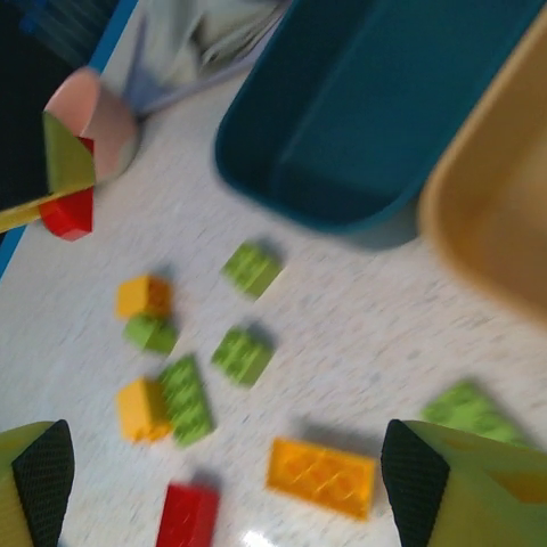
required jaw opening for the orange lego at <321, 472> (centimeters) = 3.3
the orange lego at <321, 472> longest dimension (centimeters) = 6.4
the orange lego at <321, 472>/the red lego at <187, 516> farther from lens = red lego
